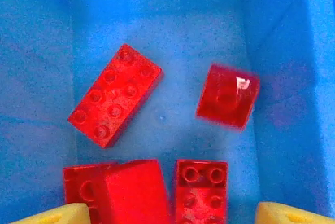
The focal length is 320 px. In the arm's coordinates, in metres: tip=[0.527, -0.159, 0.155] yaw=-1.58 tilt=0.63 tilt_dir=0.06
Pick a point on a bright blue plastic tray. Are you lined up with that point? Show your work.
Bright blue plastic tray: at (296, 66)
Going straight down, the gripper lands at: (178, 188)
Error right in the image ≈ 0.050 m
Error up in the image ≈ 0.053 m
Image right, in the arm's axes = (cos(yaw), sin(yaw)) = (cos(-1.58), sin(-1.58)) = (-0.009, -1.000)
Image up, in the arm's axes = (-sin(yaw), cos(yaw)) = (1.000, -0.009)
Move = error right × image right + error up × image up = 0.050 × (-0.009, -1.000) + 0.053 × (1.000, -0.009) = (0.053, -0.050) m
New position = tip + move = (0.527, -0.159) + (0.053, -0.050) = (0.580, -0.209) m
Distance to move = √(0.053² + (-0.050)²) = 0.073 m
Lined up (within 0.02 m)? 0.073 ≥ 0.02, so no
